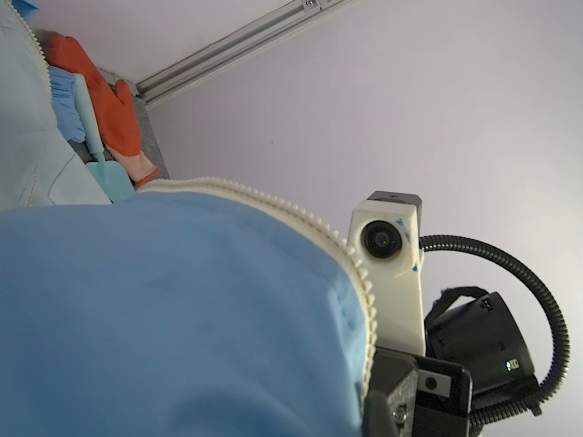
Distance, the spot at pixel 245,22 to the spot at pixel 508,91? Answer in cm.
48.9
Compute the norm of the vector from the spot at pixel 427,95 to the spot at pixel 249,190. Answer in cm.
61.6
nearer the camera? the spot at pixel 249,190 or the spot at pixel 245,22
spot at pixel 249,190
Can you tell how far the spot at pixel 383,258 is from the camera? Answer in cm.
15.0
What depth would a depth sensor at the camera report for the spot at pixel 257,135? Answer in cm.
72.3
